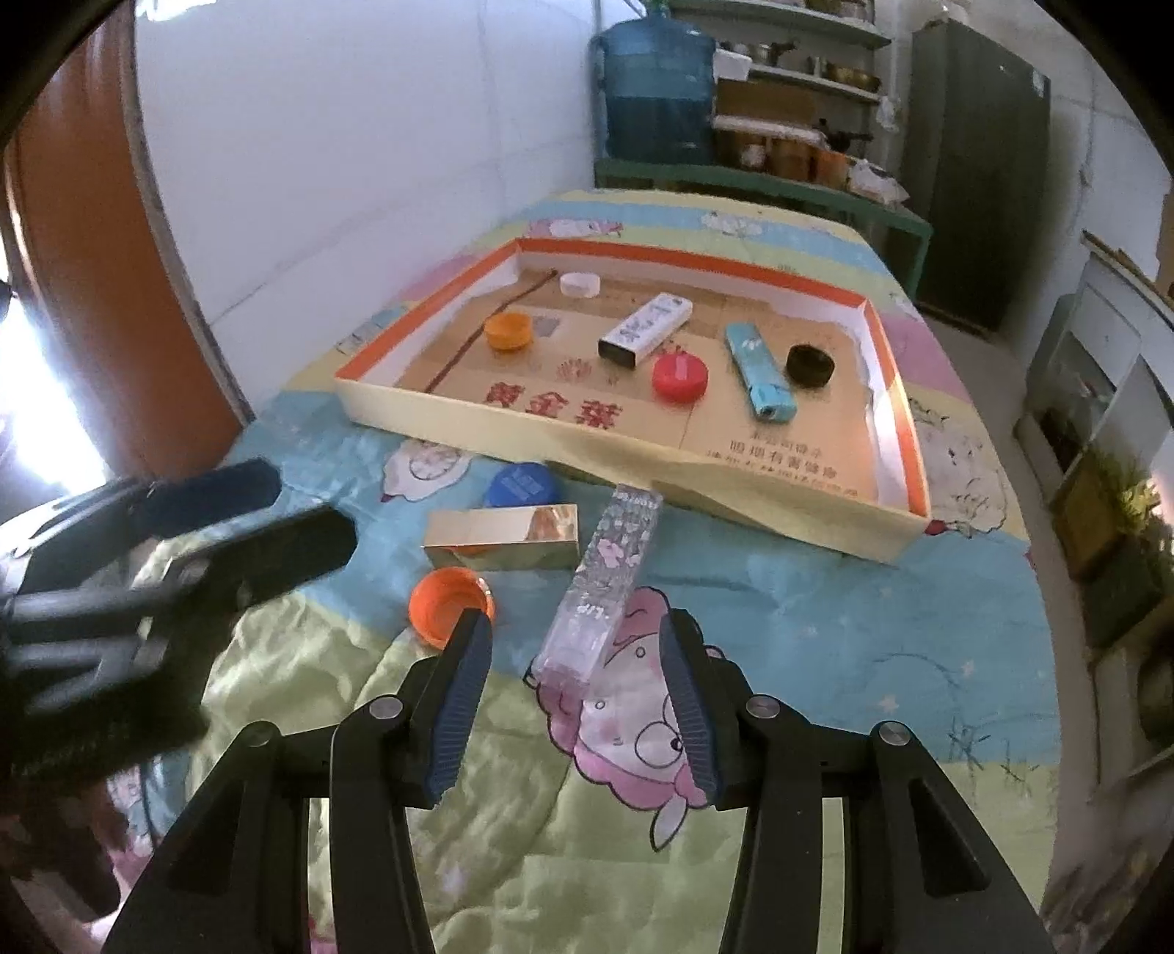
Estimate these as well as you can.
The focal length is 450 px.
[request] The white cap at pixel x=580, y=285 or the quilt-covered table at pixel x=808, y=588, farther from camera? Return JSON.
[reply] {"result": "white cap"}
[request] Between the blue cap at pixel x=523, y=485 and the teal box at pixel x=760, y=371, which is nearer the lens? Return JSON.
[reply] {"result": "blue cap"}
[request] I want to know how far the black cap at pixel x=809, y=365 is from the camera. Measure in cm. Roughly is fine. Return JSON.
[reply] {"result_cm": 24}
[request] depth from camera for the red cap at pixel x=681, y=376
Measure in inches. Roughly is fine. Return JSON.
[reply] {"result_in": 9}
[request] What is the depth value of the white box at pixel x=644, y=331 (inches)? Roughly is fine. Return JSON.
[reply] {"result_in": 10}
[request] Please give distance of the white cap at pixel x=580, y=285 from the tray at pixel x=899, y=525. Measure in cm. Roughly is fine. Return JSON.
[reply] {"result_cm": 27}
